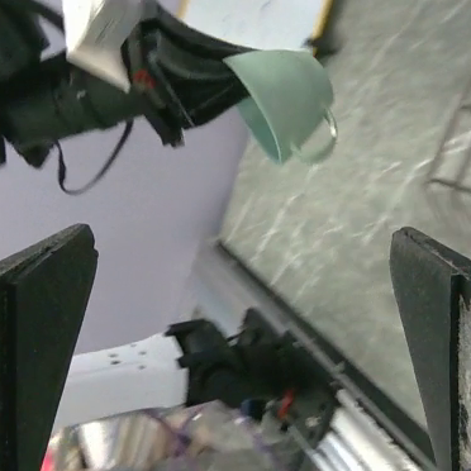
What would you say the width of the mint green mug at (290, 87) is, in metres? approximately 0.072 metres
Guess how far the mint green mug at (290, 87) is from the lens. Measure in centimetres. approximately 34.4 centimetres
